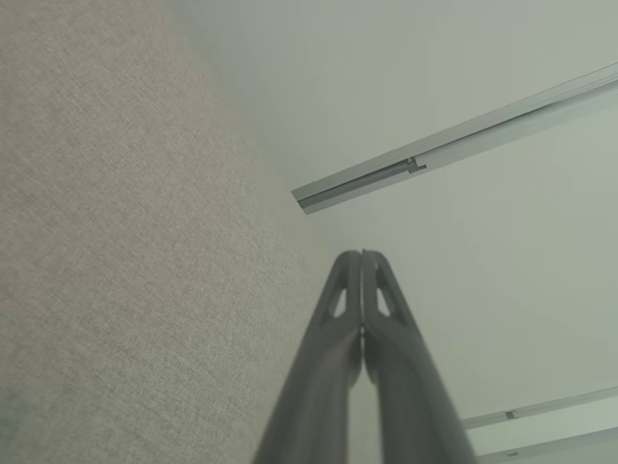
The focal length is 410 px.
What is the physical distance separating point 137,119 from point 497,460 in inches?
53.90

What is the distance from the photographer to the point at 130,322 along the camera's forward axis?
0.648 ft

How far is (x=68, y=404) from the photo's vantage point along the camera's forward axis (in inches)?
6.36

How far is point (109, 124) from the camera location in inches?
9.06

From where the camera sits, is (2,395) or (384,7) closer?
(2,395)

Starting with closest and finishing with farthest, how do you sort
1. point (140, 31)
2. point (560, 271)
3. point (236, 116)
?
1. point (140, 31)
2. point (236, 116)
3. point (560, 271)

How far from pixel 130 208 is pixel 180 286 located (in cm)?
4.8

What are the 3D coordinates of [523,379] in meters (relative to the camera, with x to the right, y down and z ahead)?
(0.644, 0.448, 1.137)

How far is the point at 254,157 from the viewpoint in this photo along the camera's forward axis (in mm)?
393

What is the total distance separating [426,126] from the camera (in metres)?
0.692

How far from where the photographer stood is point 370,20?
0.595 meters

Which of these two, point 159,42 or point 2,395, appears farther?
point 159,42

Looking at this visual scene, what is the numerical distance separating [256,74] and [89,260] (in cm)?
53.4

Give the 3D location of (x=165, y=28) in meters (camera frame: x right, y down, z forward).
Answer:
(-0.109, -0.156, 0.329)

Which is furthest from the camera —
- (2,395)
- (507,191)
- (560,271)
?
(560,271)

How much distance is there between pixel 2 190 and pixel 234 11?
52.7 centimetres

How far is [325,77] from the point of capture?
65.3 centimetres

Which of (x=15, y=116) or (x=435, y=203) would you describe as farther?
(x=435, y=203)

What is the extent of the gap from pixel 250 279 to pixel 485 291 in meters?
0.798

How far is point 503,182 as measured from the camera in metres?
0.758

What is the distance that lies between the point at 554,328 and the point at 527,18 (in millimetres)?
793

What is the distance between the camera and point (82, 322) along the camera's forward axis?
177 millimetres

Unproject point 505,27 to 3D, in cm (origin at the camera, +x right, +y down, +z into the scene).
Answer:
(30.0, -31.5, 58.3)
